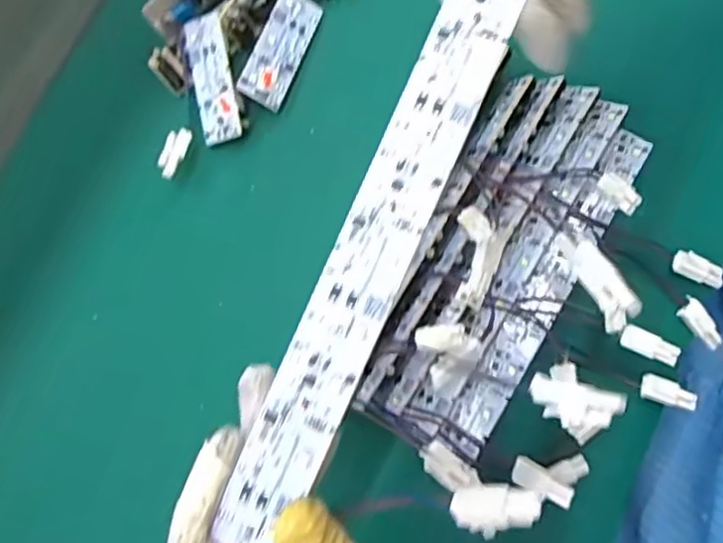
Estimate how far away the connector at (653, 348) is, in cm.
31.2
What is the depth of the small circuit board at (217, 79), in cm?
35.5
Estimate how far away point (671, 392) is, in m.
0.321
